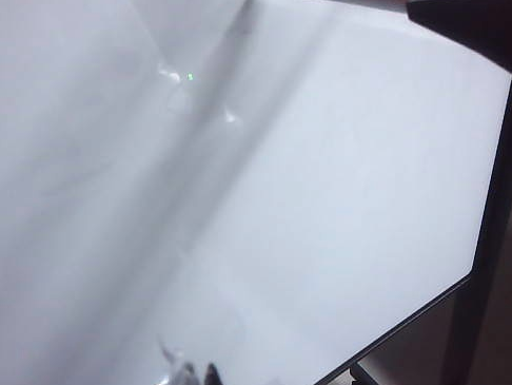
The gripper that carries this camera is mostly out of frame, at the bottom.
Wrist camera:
For the fingertips to be even with the whiteboard at column 179, row 153, the arm must advance 222 mm.
The lateral correction needed for the whiteboard at column 179, row 153 is to the left.
